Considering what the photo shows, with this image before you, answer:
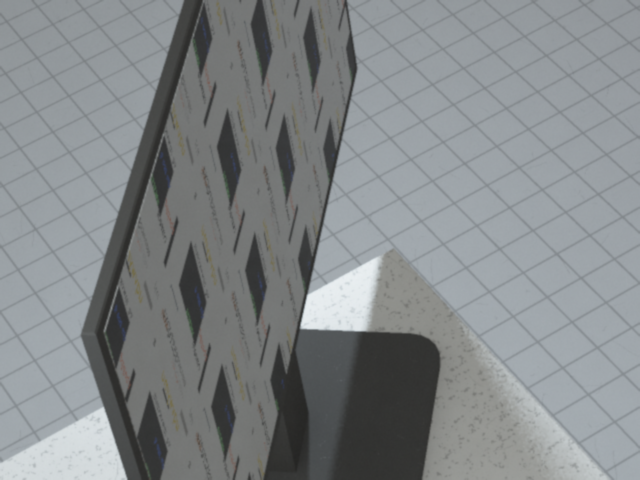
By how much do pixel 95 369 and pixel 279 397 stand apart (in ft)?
1.28

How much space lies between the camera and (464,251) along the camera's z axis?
2625mm

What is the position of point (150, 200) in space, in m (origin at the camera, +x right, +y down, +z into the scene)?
(-0.089, -0.021, 1.118)

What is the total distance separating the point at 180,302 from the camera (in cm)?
118.2

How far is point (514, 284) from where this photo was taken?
8.457 ft

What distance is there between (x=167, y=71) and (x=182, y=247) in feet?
0.32

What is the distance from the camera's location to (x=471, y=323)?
2.54 metres

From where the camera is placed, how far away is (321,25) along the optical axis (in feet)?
5.01

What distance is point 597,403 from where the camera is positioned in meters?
2.44

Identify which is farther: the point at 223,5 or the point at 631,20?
the point at 631,20

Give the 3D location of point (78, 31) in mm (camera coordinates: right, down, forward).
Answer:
(-340, -294, 3006)

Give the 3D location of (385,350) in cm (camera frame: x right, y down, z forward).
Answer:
(4.9, 8.3, 160.9)

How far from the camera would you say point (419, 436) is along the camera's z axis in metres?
1.55

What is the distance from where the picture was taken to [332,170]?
1586mm

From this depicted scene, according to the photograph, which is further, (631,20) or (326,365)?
(631,20)

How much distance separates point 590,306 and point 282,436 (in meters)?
1.09

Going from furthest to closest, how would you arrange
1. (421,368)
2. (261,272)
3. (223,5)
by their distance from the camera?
1. (421,368)
2. (261,272)
3. (223,5)

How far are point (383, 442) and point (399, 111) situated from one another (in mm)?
1301

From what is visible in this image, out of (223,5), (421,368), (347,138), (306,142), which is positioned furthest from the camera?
(347,138)

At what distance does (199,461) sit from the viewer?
123.4 centimetres

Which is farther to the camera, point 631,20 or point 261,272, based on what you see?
point 631,20

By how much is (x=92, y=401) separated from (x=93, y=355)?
4.934ft

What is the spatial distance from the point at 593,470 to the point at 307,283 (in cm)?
24.4
